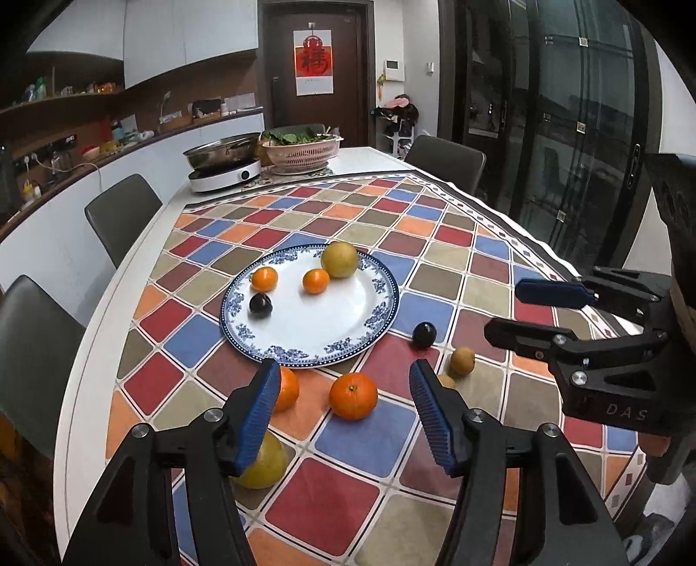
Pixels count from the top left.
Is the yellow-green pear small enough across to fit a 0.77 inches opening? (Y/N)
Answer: N
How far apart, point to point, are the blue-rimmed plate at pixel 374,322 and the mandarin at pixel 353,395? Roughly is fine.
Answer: around 4 inches
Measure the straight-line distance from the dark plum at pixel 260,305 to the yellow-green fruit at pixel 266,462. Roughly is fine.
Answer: around 7 inches
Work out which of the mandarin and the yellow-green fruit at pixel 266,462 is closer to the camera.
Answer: the yellow-green fruit
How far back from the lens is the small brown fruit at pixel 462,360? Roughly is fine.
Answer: around 9 inches
